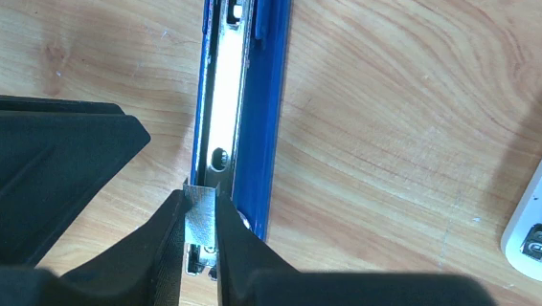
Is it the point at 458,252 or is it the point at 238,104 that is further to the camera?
the point at 458,252

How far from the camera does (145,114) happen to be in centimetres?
18.6

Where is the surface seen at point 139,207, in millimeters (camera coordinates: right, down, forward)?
(-66, 27, 200)

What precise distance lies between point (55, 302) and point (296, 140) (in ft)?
0.484

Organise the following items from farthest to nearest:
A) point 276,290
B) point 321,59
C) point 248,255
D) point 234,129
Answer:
point 321,59 > point 234,129 > point 248,255 > point 276,290

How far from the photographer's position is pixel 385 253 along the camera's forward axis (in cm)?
18.6

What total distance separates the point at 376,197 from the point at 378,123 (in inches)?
1.24

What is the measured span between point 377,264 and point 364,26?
10.2 centimetres

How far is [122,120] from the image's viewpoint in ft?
0.481

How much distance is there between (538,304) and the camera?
0.182 metres

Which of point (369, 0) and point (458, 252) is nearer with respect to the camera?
point (369, 0)

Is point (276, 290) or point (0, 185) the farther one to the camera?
point (0, 185)

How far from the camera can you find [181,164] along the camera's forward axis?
0.190m

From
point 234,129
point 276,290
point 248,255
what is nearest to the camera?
point 276,290

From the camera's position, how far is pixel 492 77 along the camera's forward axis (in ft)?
0.534

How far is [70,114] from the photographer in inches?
5.25

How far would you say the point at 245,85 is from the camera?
0.490 feet

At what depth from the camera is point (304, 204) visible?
0.611ft

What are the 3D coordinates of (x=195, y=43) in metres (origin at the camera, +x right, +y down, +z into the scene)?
(-0.033, -0.047, 0.175)

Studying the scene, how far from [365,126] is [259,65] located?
0.052 meters

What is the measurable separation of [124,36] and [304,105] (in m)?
0.086

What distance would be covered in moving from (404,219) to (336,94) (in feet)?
0.197

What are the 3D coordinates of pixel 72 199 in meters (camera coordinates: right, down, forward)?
(-0.071, 0.017, 0.139)
